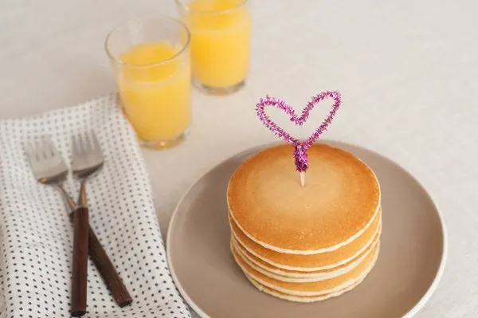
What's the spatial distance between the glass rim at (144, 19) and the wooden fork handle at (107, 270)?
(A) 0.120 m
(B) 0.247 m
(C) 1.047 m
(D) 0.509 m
(B) 0.247 m
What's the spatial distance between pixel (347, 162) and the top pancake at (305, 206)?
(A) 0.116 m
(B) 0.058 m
(B) 0.058 m
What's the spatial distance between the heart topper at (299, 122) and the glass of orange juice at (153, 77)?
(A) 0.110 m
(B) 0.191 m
(B) 0.191 m
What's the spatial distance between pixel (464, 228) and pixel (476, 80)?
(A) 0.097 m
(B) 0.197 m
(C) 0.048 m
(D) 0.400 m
(B) 0.197 m
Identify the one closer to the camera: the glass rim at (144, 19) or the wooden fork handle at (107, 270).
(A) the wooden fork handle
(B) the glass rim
(A) the wooden fork handle
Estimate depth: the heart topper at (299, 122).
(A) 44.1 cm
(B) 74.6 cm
(B) 74.6 cm
